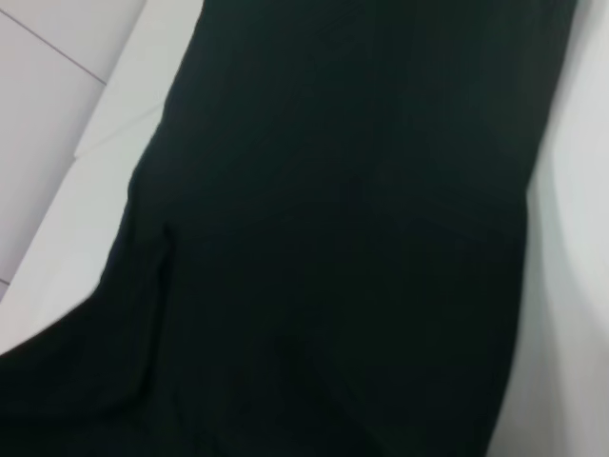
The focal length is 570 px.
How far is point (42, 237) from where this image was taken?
2.877 ft

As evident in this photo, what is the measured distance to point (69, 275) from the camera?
2.314ft

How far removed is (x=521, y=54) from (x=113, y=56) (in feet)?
3.128

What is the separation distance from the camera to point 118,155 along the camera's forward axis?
0.805 metres

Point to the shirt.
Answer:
(334, 238)

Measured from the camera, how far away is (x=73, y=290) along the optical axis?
667mm

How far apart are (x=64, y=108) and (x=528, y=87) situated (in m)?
0.918

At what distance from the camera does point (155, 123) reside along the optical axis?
0.760 m

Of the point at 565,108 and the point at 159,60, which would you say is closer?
the point at 565,108

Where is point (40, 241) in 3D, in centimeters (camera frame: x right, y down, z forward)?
(-40.6, 1.7, 87.6)

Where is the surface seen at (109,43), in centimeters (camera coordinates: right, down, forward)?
(-38.4, -35.9, 111.6)

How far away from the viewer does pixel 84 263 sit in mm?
690

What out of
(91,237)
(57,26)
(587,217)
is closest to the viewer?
(587,217)

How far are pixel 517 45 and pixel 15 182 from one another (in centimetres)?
87.4

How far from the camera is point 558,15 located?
335mm

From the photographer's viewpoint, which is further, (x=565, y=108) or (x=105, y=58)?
(x=105, y=58)

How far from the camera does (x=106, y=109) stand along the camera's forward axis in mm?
986

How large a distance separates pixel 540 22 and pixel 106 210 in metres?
0.556
